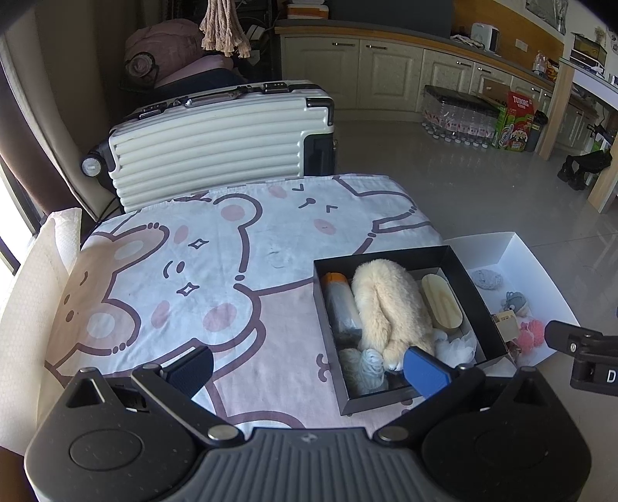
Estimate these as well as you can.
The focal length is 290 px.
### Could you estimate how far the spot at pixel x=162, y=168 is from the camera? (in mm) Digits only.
502

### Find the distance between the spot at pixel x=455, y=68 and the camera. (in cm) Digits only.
108.2

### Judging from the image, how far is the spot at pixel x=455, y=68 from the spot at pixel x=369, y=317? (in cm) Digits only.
160.1

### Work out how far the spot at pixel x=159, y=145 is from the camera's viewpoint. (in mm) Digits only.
462

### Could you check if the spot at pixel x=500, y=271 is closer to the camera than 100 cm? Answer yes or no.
Yes.

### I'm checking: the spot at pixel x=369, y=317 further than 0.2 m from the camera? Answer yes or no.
Yes.

